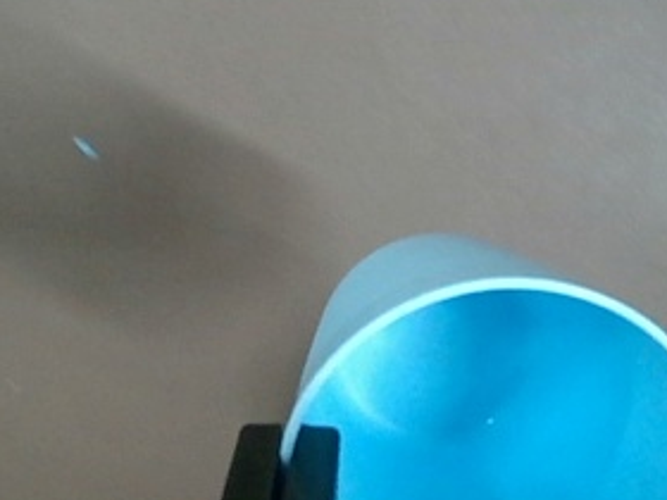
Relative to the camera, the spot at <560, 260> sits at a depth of 14.1in.
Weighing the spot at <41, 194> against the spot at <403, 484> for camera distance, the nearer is the spot at <403, 484>.
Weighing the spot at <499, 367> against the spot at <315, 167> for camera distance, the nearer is the spot at <499, 367>.
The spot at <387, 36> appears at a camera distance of 13.2in.
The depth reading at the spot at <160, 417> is 14.3in.
